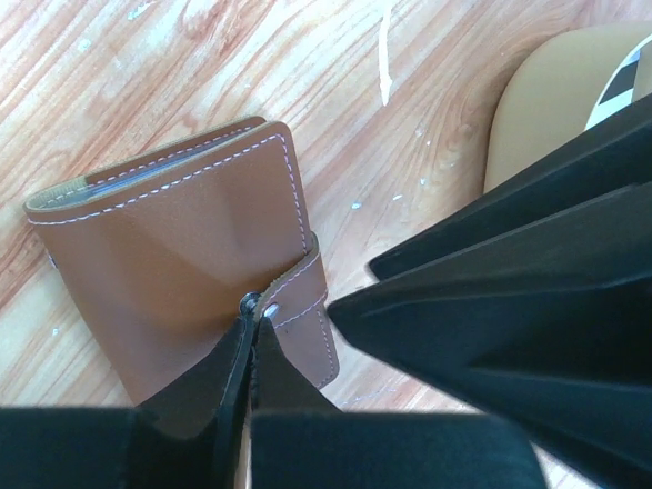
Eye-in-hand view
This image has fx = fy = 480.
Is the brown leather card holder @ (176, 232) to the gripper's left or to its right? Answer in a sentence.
That's left.
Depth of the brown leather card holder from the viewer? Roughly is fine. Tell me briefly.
Around 128 millimetres.
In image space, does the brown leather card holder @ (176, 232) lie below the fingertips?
No.
